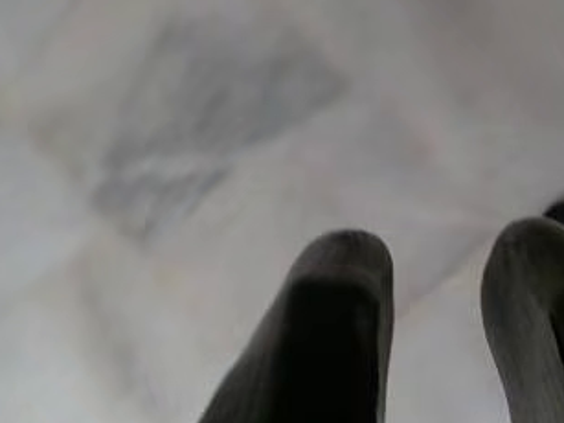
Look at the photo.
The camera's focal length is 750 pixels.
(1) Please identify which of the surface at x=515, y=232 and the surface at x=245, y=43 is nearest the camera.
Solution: surface at x=515, y=232
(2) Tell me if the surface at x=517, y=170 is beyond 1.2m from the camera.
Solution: no
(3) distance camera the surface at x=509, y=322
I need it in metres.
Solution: 0.086
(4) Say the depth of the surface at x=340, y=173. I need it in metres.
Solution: 0.671
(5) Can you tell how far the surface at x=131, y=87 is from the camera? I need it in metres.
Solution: 0.737
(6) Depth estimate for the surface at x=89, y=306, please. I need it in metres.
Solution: 0.752
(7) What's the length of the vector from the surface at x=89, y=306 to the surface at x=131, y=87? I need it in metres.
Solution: 0.214
